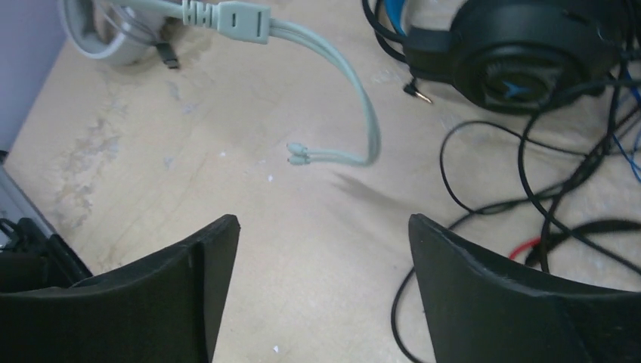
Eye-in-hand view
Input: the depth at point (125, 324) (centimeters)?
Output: 6.6
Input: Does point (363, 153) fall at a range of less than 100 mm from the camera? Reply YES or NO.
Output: NO
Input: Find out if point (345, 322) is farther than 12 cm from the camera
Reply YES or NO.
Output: YES
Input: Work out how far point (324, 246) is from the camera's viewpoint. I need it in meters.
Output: 0.308
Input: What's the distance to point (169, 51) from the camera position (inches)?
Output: 16.7
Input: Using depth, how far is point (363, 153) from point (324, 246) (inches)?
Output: 3.7
